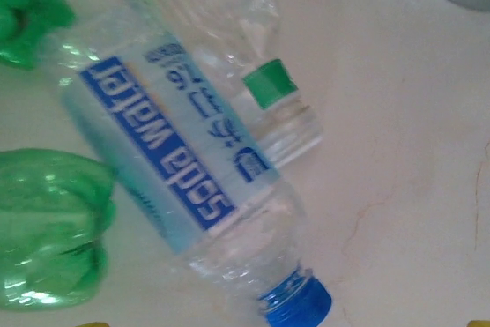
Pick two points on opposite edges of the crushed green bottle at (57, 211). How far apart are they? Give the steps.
Physical span ≈ 5.7 cm
Edge pixels: (57, 151), (57, 307)
Apparent span = 307 - 151 = 156 px
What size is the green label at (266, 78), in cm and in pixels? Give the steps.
Physical span ≈ 1.9 cm
Edge pixels: (259, 67), (279, 100)
Apparent span = sqrt((279 - 259)^2 + (100 - 67)^2) = 39 px
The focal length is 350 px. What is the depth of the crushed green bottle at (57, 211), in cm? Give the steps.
Distance from the camera = focal length * physical span / apparent span = 350 * 5.7 / 156 = 12.8 cm
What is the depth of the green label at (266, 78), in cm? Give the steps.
Distance from the camera = focal length * physical span / apparent span = 350 * 1.9 / 39 = 17.1 cm
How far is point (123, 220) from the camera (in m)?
0.175
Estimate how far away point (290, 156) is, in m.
0.186
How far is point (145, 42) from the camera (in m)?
0.138
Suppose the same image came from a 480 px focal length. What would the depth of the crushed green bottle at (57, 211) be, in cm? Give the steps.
Distance from the camera = focal length * physical span / apparent span = 480 * 5.7 / 156 = 17.5 cm
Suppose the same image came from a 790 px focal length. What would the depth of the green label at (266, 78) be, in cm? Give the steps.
Distance from the camera = focal length * physical span / apparent span = 790 * 1.9 / 39 = 38.5 cm
